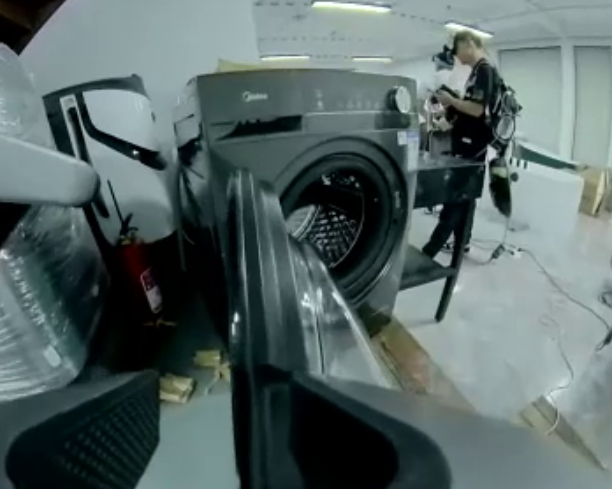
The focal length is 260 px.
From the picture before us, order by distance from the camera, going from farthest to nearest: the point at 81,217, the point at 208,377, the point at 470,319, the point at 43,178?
1. the point at 470,319
2. the point at 208,377
3. the point at 81,217
4. the point at 43,178

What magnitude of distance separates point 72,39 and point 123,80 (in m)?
0.683

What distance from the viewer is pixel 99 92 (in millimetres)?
806

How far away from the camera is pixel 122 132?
92.0 centimetres

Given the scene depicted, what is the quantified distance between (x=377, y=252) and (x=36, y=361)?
3.099ft

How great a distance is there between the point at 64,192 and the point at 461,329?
1725 millimetres

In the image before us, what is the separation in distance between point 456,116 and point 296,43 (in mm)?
4737

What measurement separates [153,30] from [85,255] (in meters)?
1.439

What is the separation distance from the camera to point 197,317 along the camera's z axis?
0.995 meters

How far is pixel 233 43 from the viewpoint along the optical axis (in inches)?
55.94

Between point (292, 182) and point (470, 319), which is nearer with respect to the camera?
point (292, 182)

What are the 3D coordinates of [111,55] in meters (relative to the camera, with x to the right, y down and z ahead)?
(-1.060, -1.143, 1.072)

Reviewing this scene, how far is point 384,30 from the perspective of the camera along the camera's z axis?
4449mm

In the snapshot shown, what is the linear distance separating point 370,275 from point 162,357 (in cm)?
75.0

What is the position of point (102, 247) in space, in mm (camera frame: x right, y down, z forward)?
(-755, 13, 806)

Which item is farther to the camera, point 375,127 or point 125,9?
point 125,9

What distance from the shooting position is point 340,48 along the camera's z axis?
5.166 meters

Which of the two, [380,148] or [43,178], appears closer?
[43,178]

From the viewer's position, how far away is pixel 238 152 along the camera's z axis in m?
0.465

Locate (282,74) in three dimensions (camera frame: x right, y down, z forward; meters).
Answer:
(-0.030, -0.318, 0.452)

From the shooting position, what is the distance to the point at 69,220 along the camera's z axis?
0.537m

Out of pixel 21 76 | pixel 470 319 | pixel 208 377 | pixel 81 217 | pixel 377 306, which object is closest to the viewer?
pixel 21 76

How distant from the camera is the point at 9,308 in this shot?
0.328m
